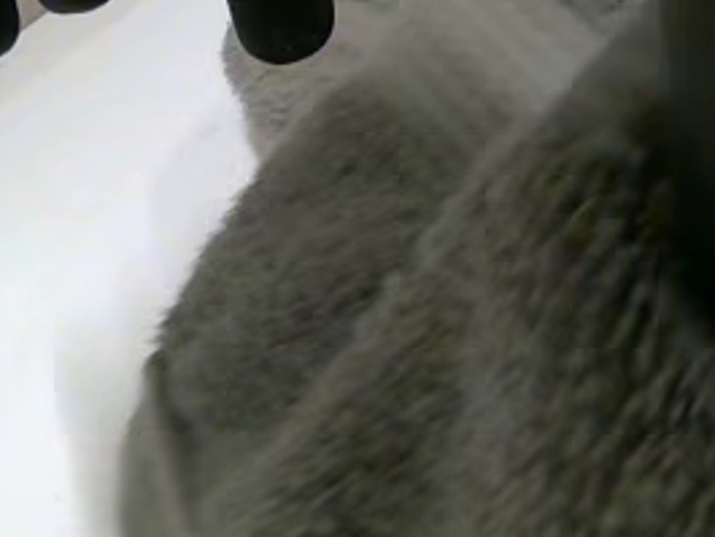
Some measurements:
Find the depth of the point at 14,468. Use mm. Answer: ~265 mm.
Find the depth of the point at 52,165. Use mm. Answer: ~426 mm.
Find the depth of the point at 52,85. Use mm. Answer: ~519 mm.
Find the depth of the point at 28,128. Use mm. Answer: ~486 mm.
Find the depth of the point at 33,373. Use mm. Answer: ~299 mm.
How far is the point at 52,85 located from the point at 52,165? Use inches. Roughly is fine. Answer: ~4 in.
